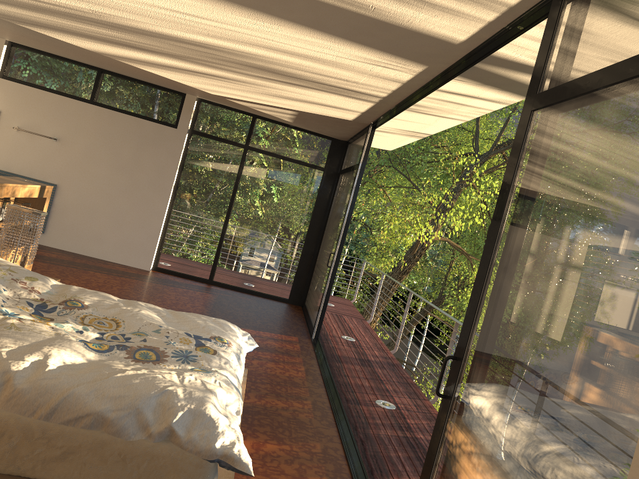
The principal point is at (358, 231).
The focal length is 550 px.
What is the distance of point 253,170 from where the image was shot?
7813mm

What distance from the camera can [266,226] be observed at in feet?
25.9

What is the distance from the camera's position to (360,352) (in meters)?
6.18

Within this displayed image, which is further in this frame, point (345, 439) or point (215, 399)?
point (345, 439)

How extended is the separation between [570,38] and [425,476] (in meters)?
1.71

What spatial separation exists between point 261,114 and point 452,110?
3.06 metres

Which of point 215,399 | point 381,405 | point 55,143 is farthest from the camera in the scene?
point 55,143

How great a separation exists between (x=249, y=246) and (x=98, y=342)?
17.8 feet

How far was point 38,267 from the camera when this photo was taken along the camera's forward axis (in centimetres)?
601

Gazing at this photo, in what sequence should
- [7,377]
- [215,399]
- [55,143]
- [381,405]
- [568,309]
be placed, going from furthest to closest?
1. [55,143]
2. [381,405]
3. [215,399]
4. [7,377]
5. [568,309]

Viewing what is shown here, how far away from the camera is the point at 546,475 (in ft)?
4.66

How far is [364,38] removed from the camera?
304 centimetres

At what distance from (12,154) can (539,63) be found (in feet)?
23.9

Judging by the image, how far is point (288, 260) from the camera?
7.96m

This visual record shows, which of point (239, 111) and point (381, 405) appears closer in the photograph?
point (381, 405)

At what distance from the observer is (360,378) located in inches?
202

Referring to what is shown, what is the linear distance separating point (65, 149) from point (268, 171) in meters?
2.66

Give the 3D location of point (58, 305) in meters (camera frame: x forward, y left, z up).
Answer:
(2.78, 1.51, -0.38)

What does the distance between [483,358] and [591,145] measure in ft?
2.66

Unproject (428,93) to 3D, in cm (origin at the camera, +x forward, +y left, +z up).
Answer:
(415, -53, 104)

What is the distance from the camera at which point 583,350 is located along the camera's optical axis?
55.3 inches

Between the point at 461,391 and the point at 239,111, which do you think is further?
the point at 239,111

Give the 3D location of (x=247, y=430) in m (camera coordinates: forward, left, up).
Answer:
(3.37, 0.68, -1.21)
